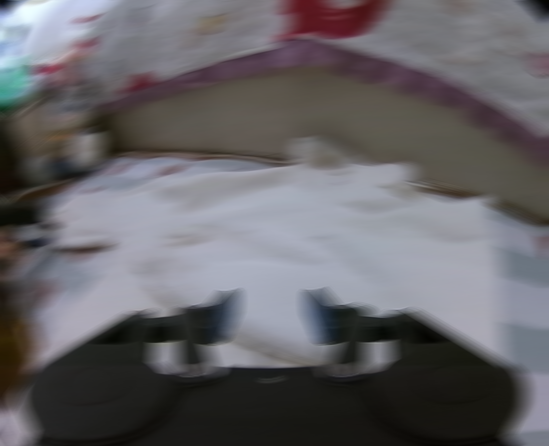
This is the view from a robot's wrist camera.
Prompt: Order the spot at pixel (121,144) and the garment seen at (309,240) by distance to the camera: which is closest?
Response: That's the garment seen at (309,240).

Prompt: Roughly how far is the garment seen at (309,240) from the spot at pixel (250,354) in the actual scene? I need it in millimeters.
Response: My estimate is 142 millimeters.

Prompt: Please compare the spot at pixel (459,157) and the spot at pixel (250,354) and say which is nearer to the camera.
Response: It's the spot at pixel (250,354).

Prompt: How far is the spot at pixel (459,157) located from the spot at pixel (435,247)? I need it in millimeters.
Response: approx 197 millimeters

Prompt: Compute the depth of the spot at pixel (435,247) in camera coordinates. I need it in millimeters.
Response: The spot at pixel (435,247) sits about 254 millimeters away.

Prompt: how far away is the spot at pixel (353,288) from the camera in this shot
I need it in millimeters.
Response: The camera is 240 millimeters from the spot at pixel (353,288).

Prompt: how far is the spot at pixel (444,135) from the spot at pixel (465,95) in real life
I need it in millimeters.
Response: I get 82 millimeters.

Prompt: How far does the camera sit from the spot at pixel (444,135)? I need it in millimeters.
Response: The spot at pixel (444,135) sits about 312 millimeters away.

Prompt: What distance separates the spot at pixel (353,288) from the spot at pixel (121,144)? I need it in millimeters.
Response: About 904 millimeters apart.

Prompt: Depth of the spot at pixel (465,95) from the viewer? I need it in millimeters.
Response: 242 millimeters from the camera.

